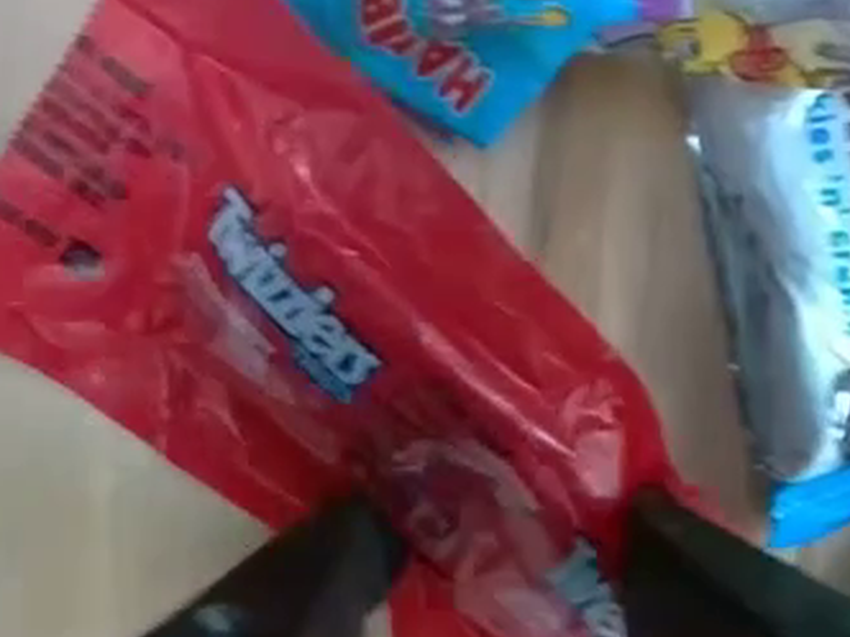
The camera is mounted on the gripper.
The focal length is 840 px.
If x-coordinates increased from the right edge toward the left edge, would the blue packet at (459, 14) have a lower x-coordinate than the red candy packet at (218, 251)? Answer: yes
If the camera rolled a full turn around its lens axis, which side of the image would the red candy packet at (218, 251) be on, left or right? Answer: left
Measuring distance in pixels from the image's bottom edge, which of the blue packet at (459, 14) or the red candy packet at (218, 251) is farther? Answer: the blue packet
